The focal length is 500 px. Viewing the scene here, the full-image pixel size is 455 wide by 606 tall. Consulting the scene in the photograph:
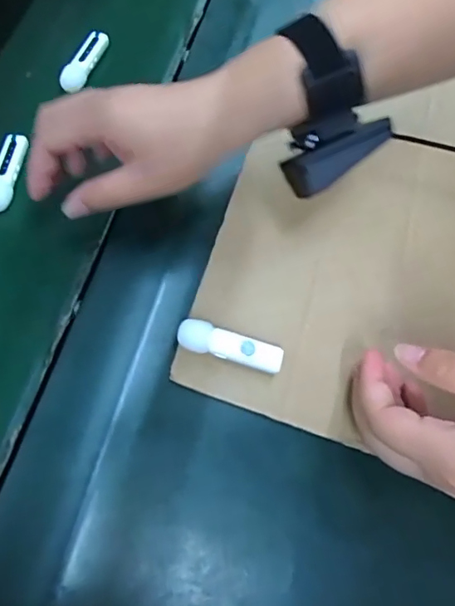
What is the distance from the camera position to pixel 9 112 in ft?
1.282

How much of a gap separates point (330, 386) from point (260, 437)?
54mm

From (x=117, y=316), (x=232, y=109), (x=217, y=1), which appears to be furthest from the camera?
(x=217, y=1)

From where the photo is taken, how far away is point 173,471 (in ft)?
1.011

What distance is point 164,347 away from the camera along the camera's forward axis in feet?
1.090

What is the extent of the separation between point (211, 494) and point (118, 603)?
0.072m

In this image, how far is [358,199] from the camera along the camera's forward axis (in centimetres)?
38.5

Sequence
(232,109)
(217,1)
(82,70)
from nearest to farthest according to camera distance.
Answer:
(232,109) < (82,70) < (217,1)

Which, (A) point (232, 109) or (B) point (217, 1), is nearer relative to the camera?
(A) point (232, 109)

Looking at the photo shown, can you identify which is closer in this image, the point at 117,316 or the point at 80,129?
the point at 80,129

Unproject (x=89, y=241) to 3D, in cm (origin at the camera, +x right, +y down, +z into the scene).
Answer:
(-9.5, -4.2, 33.7)

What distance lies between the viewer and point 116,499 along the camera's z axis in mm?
296

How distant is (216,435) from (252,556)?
6.6 centimetres

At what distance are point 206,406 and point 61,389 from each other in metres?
0.091

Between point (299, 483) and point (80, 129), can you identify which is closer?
point (80, 129)

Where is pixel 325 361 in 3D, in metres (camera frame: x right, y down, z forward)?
(0.062, 0.036, 0.333)

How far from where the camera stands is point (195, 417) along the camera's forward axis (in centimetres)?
31.8

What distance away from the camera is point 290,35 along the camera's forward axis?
278 mm

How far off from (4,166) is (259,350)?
0.230 metres

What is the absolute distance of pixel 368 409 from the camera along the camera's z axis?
28.0 cm

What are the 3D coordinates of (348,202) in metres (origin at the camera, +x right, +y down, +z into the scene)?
(0.091, -0.077, 0.384)

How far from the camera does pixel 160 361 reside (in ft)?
1.075

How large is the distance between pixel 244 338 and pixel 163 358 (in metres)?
0.055
